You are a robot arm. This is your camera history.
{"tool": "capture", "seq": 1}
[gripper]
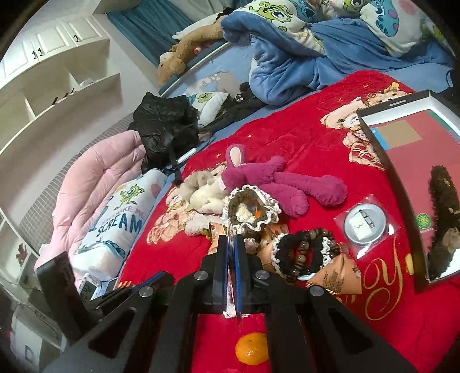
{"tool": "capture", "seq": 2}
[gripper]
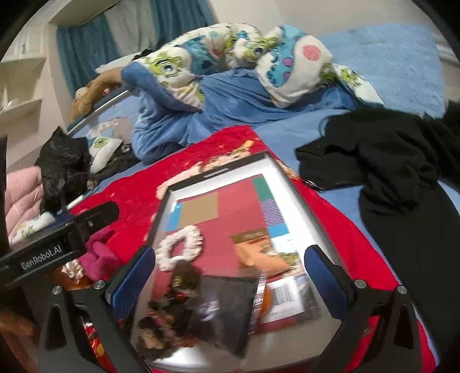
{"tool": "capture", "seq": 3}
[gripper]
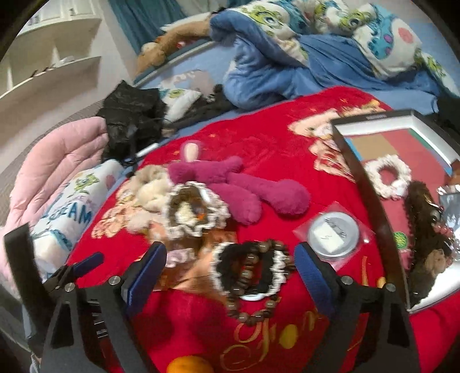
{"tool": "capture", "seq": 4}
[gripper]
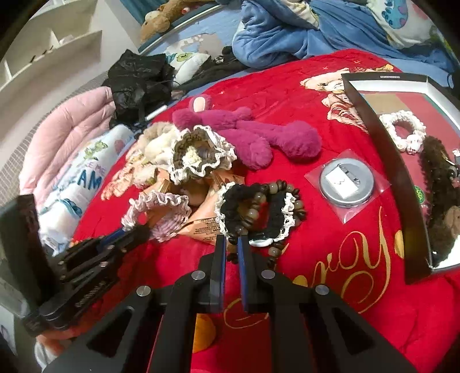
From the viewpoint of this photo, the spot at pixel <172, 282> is 0.155 metres away.
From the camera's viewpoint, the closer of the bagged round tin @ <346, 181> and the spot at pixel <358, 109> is the bagged round tin @ <346, 181>.
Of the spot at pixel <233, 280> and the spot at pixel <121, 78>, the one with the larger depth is the spot at pixel <121, 78>.
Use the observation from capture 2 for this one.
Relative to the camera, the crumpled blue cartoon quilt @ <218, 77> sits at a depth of 0.702 metres.
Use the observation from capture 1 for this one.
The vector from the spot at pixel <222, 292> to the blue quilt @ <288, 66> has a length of 0.835 metres.
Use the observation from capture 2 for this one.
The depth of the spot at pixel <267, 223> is 0.218 metres.
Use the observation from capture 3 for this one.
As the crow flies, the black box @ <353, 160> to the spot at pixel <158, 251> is 0.227 metres.
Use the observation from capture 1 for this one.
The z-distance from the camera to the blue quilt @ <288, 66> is 0.588 metres.
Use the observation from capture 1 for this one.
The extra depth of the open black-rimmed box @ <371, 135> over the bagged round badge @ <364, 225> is 0.045 metres.
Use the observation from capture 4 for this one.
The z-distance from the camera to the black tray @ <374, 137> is 0.139 metres.
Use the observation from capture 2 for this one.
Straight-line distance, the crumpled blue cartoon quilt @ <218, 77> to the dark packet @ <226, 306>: 0.868 metres.
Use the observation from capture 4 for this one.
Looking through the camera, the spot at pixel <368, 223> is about 0.106 metres away.
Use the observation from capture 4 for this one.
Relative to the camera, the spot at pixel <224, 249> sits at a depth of 0.101 metres.
